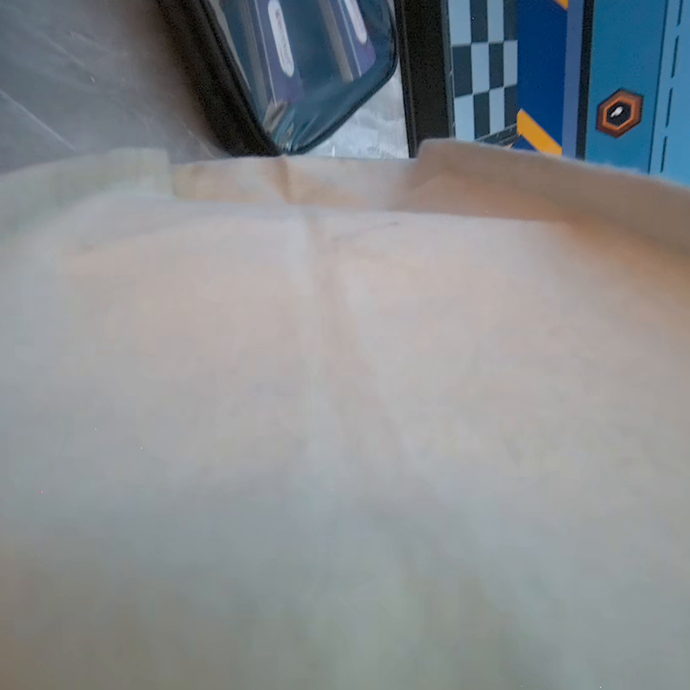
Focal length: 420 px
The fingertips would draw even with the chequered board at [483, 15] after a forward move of 15.2 inches.
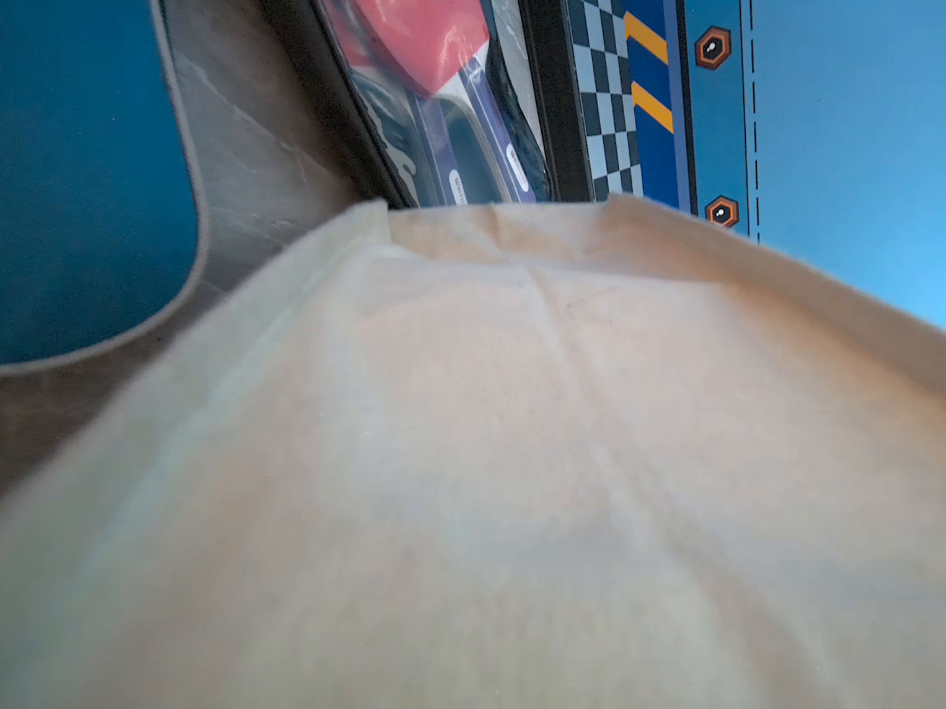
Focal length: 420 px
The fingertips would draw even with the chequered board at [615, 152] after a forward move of 16.2 inches.
